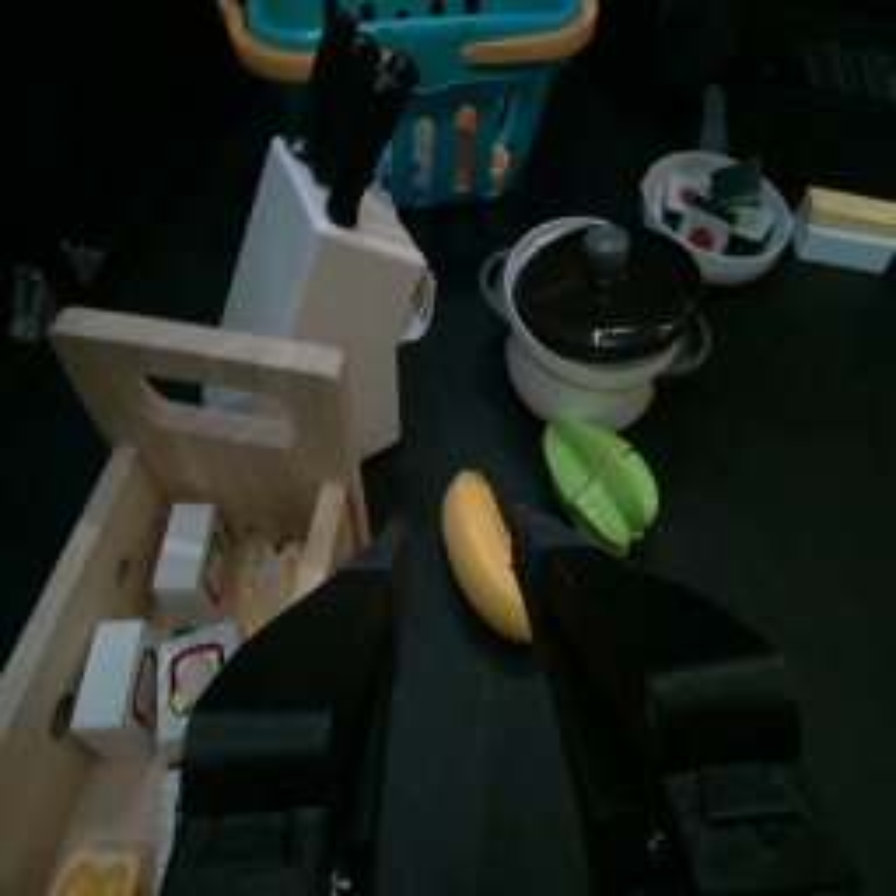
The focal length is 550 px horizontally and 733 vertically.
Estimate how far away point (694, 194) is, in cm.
40.6
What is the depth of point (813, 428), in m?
0.340
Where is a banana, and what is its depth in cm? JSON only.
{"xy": [474, 530], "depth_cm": 27.2}
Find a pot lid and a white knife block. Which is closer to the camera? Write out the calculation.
Pot lid: at (603, 292), depth ≈ 29.8 cm
White knife block: at (365, 292), depth ≈ 25.4 cm
Compare the depths: 25.4 < 29.8
Closer to the camera: white knife block
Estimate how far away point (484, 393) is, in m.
0.347
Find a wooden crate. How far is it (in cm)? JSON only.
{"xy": [292, 467], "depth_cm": 23.9}
